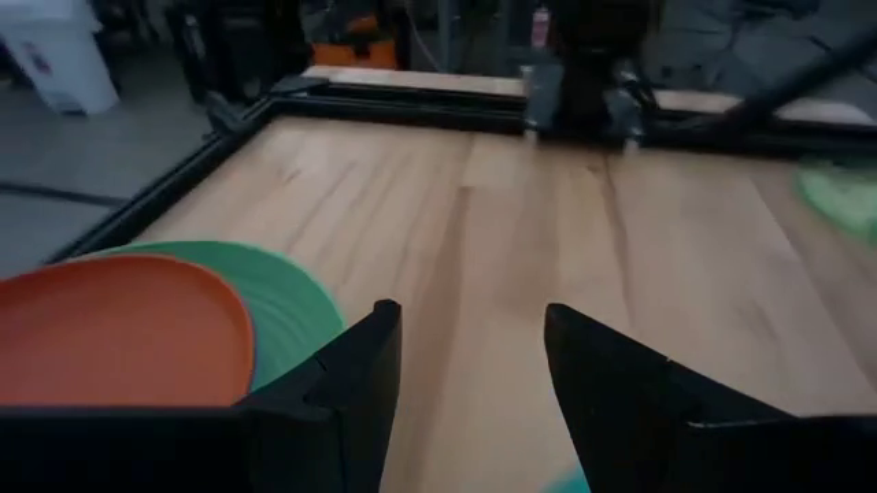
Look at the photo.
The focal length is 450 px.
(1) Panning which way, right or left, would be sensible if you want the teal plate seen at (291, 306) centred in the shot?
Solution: left
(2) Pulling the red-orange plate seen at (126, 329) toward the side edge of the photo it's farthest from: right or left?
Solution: right
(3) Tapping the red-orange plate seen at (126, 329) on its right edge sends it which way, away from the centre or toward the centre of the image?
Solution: away from the centre
